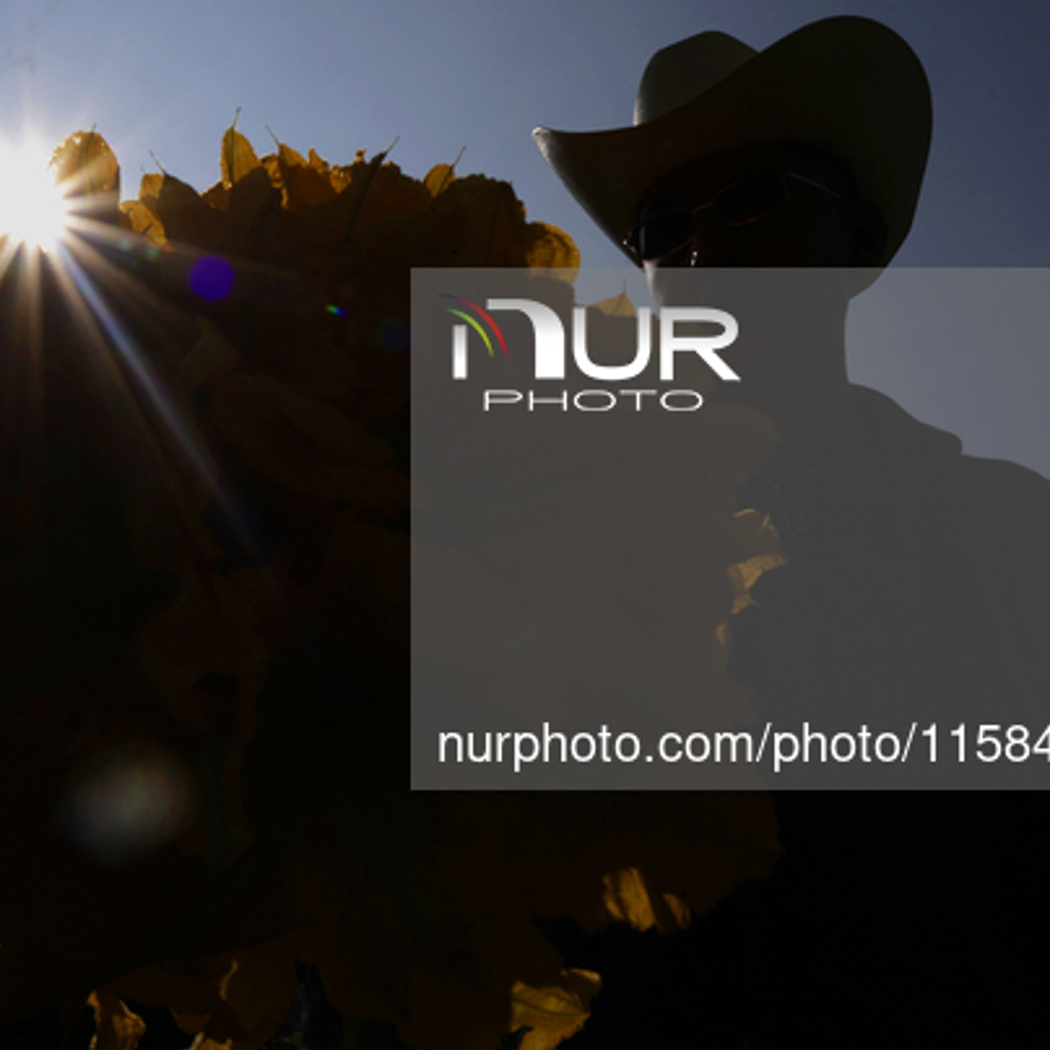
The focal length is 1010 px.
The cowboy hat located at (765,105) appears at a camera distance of 80 cm.
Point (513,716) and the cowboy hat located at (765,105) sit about 68 cm from each other.
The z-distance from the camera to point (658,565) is 31 cm.
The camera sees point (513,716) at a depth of 30 cm.
